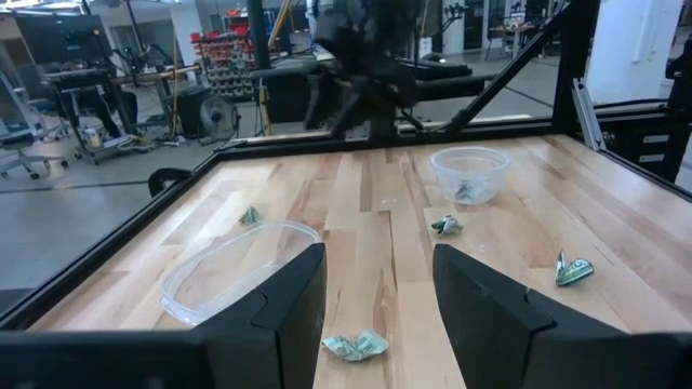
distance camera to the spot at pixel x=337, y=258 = 0.37m
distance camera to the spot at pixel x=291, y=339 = 0.07m
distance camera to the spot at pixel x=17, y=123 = 3.08m
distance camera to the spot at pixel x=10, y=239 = 2.03m
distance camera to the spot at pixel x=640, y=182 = 0.43m
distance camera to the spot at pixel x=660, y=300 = 0.28m
